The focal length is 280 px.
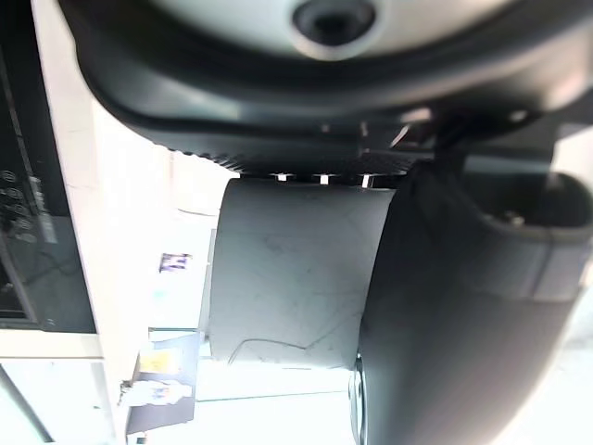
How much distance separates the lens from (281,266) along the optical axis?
0.076 metres

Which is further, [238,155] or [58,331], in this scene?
[58,331]

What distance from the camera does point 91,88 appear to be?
0.158 feet

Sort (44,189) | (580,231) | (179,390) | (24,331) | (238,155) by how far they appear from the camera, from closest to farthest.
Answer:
(580,231)
(238,155)
(44,189)
(24,331)
(179,390)

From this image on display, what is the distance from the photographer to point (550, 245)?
34 mm

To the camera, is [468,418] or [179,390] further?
[179,390]

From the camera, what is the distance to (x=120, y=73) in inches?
1.70

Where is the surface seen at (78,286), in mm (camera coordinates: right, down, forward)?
(-384, 85, 464)

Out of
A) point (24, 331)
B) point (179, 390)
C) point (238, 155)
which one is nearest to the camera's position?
point (238, 155)

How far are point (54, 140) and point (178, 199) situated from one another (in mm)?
697

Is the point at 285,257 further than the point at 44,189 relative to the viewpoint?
No

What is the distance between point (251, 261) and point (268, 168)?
0.089ft

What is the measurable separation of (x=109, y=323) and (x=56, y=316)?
0.305ft

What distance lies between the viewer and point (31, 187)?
0.347 metres

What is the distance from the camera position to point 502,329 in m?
0.040

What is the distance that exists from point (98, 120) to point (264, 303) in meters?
0.402

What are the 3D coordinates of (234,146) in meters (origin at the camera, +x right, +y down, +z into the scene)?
(-0.015, -0.018, 0.057)

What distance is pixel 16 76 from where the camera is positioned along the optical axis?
27.4cm

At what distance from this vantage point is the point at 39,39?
235 mm

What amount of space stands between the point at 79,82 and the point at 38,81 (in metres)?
0.051

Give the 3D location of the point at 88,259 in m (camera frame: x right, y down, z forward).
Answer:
(-0.314, 0.033, 0.398)

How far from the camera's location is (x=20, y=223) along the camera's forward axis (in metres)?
0.377
